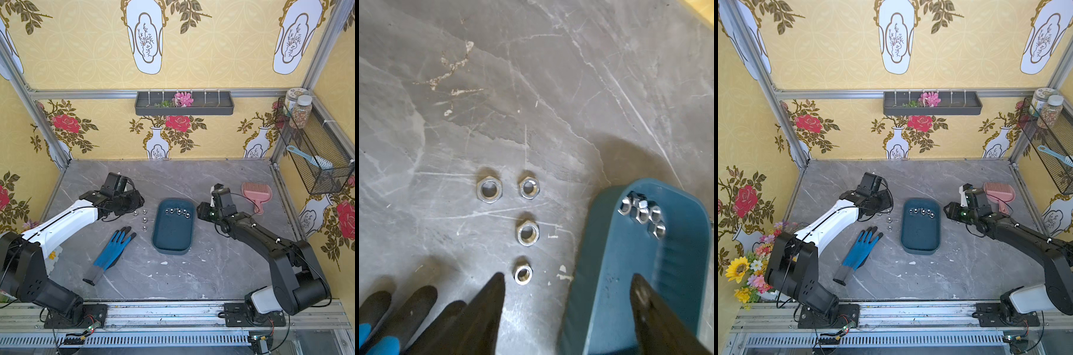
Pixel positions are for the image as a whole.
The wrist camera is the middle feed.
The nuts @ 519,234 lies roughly 12 cm from the fingertips.
